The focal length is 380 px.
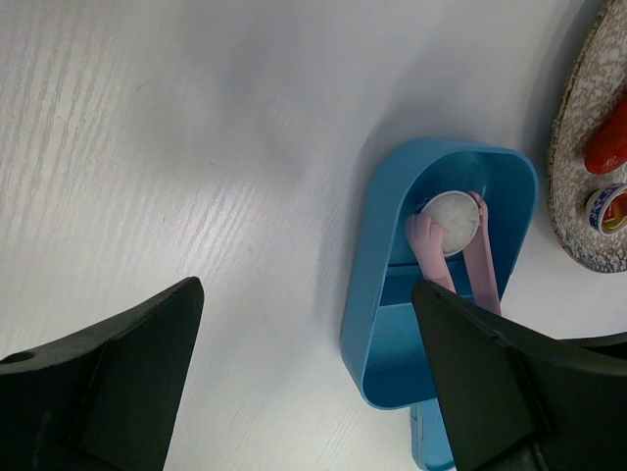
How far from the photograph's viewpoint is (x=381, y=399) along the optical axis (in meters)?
0.272

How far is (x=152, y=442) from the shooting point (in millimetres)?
104

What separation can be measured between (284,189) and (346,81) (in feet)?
0.222

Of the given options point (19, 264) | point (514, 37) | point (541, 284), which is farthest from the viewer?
point (541, 284)

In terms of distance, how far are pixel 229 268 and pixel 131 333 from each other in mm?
137

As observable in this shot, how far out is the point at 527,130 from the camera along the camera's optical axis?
26.3 cm

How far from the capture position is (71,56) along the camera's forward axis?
0.161 metres

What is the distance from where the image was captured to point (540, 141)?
27.1cm

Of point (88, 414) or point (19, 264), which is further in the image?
point (19, 264)

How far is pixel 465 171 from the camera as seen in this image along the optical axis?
255mm

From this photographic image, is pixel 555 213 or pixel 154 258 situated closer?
pixel 154 258

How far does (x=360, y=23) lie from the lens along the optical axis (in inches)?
7.69

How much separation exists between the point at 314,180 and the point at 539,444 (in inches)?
6.88

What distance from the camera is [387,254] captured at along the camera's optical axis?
21.0 cm

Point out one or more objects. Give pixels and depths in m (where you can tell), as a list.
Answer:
- red sausage [609,148]: 0.262 m
- small blue-rimmed cup [604,205]: 0.284 m
- plate [578,137]: 0.273 m
- lunch box [391,245]

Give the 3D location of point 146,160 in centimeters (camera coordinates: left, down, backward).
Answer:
(8.3, -3.9, -18.8)

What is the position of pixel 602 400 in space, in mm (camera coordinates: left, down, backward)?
(-41, 23, -54)

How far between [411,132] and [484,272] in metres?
0.098
